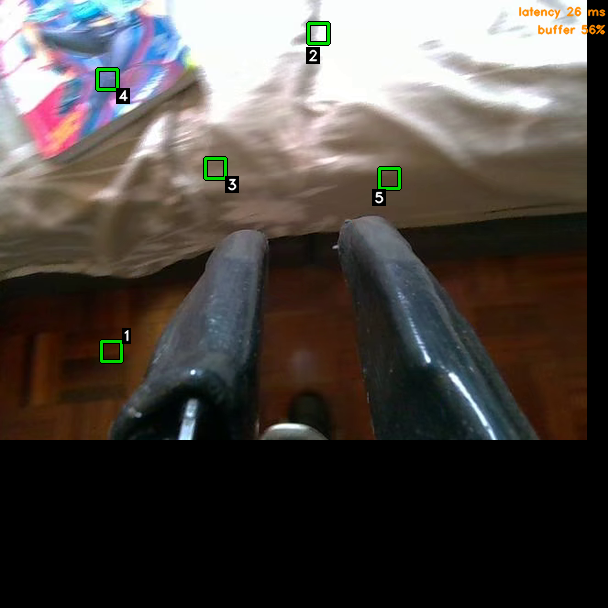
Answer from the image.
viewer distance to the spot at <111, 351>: 88.9 cm
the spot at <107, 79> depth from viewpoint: 35.5 cm
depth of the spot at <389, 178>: 36.3 cm
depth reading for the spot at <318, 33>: 37.2 cm
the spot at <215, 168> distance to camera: 36.0 cm
